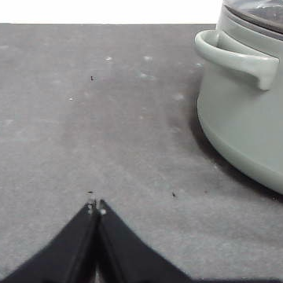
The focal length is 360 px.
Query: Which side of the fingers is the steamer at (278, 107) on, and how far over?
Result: Just about 0.131 m to the right.
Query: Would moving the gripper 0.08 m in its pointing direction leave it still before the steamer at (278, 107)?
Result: Yes.
